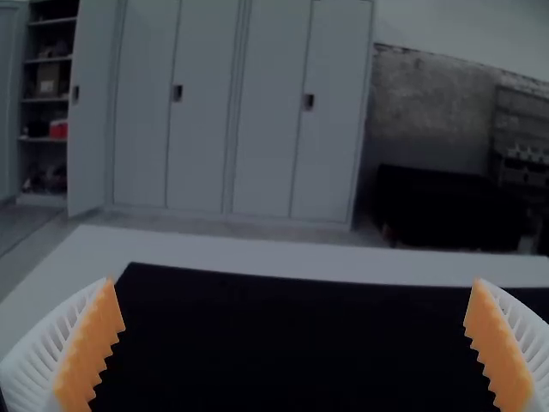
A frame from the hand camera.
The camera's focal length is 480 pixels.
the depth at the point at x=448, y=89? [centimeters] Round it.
399 centimeters
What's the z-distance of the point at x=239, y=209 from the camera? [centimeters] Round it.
368 centimeters
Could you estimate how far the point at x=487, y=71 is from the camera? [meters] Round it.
3.95 meters
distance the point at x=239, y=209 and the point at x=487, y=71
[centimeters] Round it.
261 centimeters
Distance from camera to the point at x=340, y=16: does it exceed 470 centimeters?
no
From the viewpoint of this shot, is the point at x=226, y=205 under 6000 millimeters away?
yes
